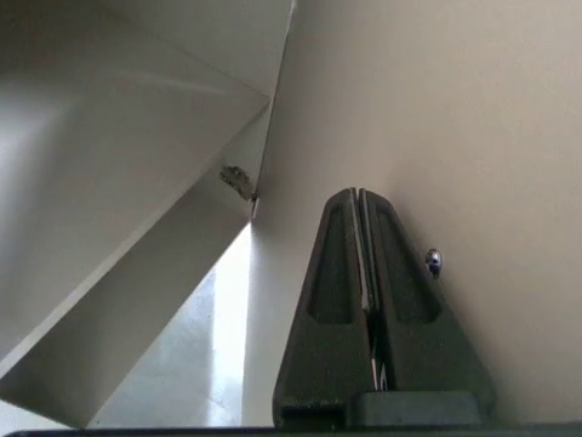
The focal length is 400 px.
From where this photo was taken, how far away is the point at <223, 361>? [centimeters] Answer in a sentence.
The z-distance from the camera to the point at <223, 361> is 68.9 cm.
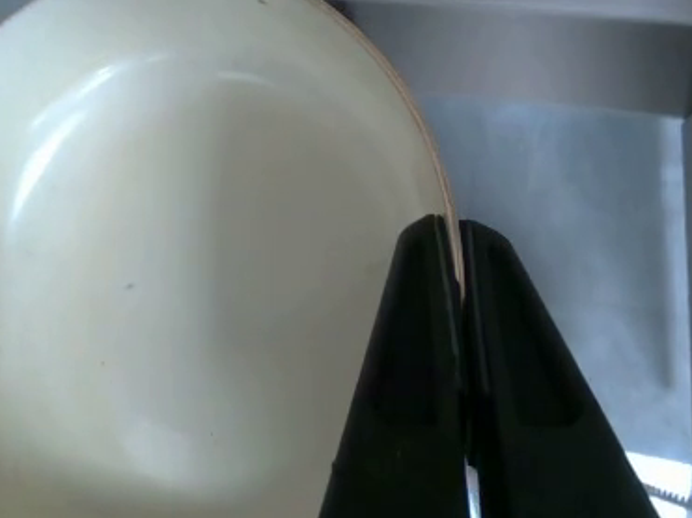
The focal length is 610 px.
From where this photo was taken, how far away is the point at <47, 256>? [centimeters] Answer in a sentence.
The z-distance from the camera to the point at <47, 256> is 17.5 cm.
